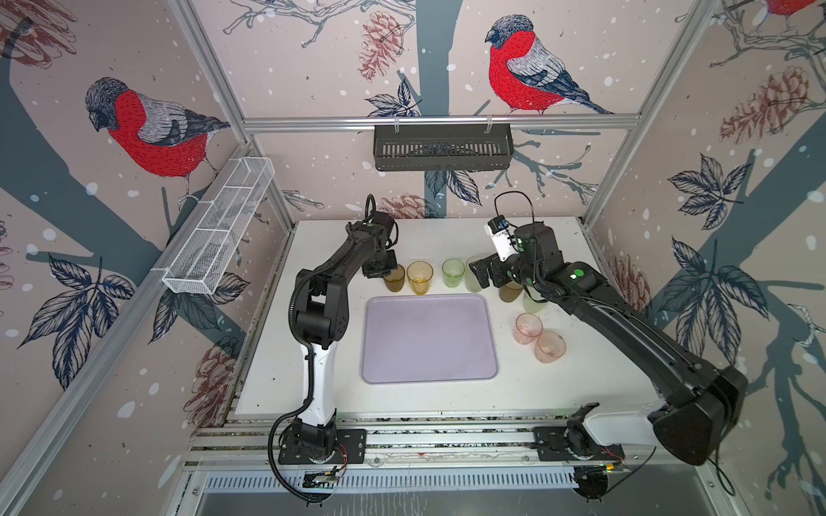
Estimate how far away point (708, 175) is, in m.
0.717
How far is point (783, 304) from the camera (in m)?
0.572
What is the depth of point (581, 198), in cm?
119.7
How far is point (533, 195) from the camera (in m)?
1.193
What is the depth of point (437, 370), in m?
0.862
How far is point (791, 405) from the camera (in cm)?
56.7
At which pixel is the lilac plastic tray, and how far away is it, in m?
(433, 338), 0.911 m
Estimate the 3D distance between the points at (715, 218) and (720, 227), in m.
0.025
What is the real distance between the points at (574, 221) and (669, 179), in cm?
41.5
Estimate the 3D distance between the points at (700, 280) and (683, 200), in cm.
20.2
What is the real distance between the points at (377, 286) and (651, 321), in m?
0.840
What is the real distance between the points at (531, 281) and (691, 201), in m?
0.514
